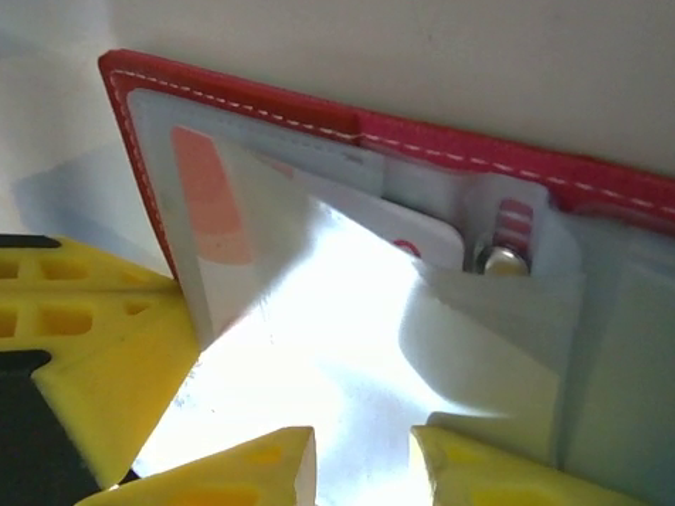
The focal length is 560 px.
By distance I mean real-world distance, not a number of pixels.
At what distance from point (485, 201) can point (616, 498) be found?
3.9 cm

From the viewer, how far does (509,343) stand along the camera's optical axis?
0.230ft

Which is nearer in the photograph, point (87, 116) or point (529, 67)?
point (529, 67)

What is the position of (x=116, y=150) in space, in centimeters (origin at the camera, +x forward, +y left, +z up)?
(12.7, 4.9, 2.3)

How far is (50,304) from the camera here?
0.12 metres

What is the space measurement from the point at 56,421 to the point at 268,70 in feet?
0.25

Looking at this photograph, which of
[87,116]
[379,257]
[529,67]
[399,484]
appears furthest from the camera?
[87,116]

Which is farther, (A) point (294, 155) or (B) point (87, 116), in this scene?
(B) point (87, 116)

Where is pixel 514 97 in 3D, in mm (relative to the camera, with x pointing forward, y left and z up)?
(59, -19, 17)

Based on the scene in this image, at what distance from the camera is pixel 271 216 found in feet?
0.29

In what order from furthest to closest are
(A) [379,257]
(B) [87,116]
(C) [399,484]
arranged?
(B) [87,116] → (C) [399,484] → (A) [379,257]

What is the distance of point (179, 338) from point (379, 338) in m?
0.06

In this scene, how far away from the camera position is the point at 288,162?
3.23 inches

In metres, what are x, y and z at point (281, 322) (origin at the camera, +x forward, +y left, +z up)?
(0.105, 0.010, -0.013)

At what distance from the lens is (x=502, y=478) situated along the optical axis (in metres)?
0.07

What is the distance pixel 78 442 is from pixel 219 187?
5.9 centimetres

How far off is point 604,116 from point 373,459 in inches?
3.05

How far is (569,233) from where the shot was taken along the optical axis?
59 mm

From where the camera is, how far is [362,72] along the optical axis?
0.07 m

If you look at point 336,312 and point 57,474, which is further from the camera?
point 57,474

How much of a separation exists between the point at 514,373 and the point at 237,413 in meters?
0.09

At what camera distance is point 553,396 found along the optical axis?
2.75 inches

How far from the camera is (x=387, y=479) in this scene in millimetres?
106
